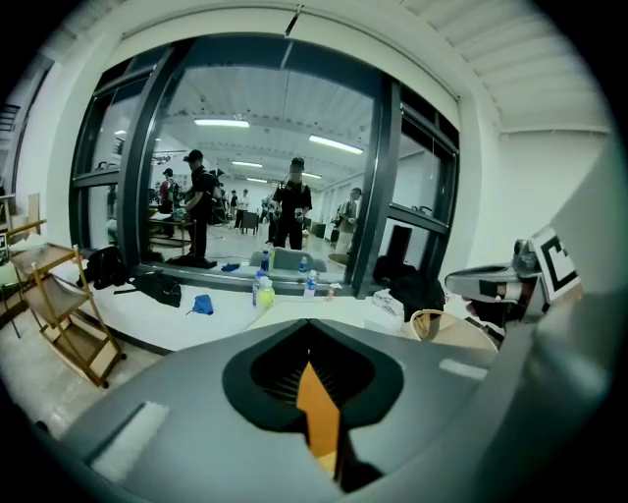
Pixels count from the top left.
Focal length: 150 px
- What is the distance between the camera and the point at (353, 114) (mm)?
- 2018 millimetres.
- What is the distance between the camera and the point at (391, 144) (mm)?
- 775 millimetres.
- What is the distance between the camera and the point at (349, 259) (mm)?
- 1146 millimetres.
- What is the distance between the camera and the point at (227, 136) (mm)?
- 3170 millimetres.
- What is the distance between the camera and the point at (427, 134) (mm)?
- 835 millimetres.
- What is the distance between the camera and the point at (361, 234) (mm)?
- 1034 millimetres.
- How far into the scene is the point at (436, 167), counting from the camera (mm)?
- 1151 millimetres.
